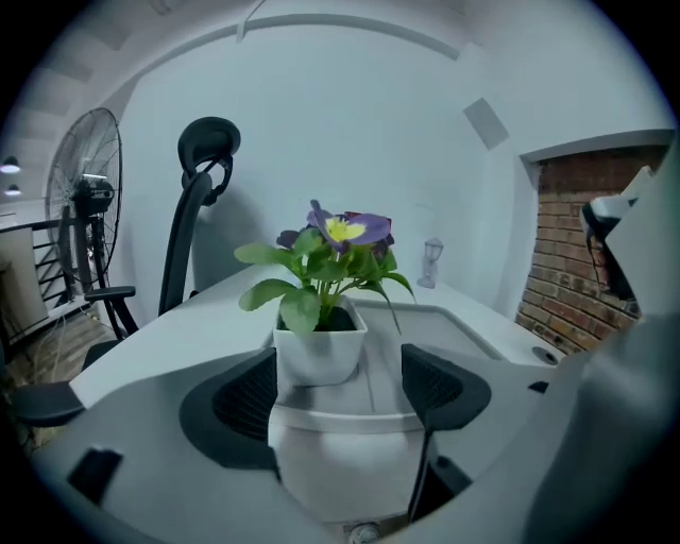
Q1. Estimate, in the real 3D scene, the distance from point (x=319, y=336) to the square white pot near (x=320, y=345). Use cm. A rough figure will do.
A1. approx 1 centimeter

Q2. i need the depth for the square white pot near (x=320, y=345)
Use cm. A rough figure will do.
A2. 11 centimeters from the camera.

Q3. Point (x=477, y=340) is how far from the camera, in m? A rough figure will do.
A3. Somewhere near 0.20 meters.

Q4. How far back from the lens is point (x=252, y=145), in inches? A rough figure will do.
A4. Around 18 inches.

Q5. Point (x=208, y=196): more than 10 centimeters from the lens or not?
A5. Yes.

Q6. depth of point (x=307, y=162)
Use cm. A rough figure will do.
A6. The camera is 49 centimeters from point (x=307, y=162).

